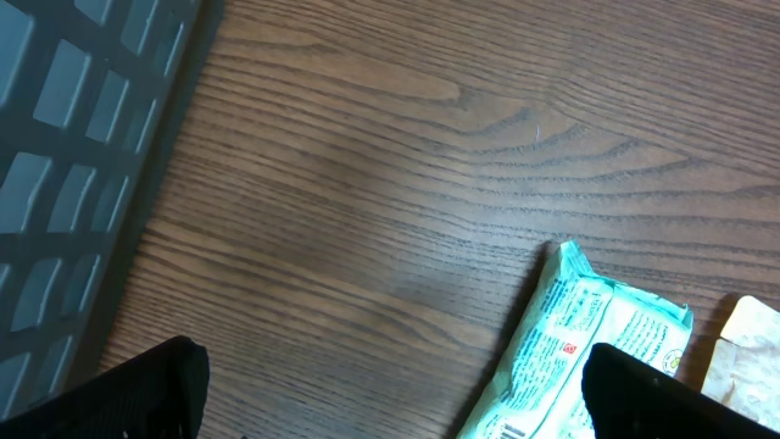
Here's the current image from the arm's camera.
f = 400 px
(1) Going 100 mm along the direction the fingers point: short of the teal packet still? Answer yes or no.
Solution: no
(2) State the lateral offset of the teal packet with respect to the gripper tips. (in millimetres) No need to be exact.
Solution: right 92 mm
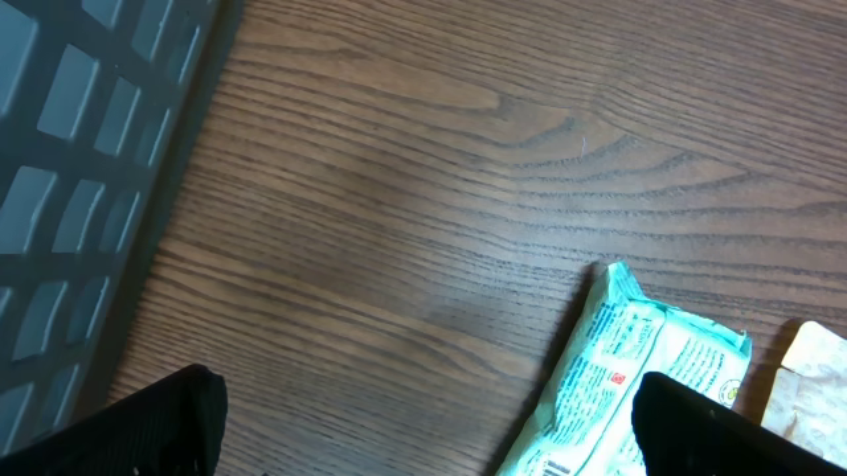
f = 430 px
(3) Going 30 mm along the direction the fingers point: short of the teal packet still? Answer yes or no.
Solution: yes
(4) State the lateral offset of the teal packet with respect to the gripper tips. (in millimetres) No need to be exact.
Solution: right 91 mm
